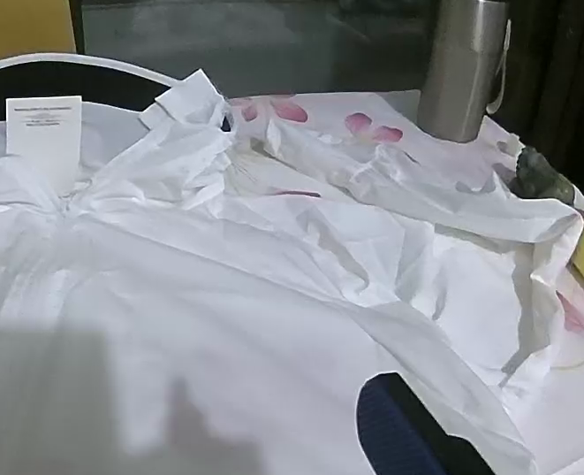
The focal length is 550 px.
Is the surface at (314, 399) nearer the camera than the surface at (517, 335) is?
a. Yes
b. No
Answer: a
In the actual world, the surface at (548, 23) is how far from the surface at (26, 0)?
a. 83.4 cm
b. 48.8 cm
Answer: a
Report the depth value at the surface at (170, 380).
a. 6.6 cm
b. 52.3 cm
c. 13.1 cm
d. 26.2 cm
Answer: d
Depth of the surface at (548, 23) minus depth of the surface at (453, 264)?
a. 30.3 cm
b. 46.9 cm
Answer: b
Tell me the distance between the camera and the surface at (26, 0).
a. 75.5 cm
b. 39.3 cm
Answer: b
Quick one: depth of the surface at (419, 239)?
a. 38.1 cm
b. 17.5 cm
c. 25.8 cm
d. 11.8 cm
Answer: a
Measure how far the surface at (170, 380) and the surface at (314, 399) are from each other.
a. 7.3 cm
b. 13.2 cm
c. 4.0 cm
d. 24.0 cm
Answer: a
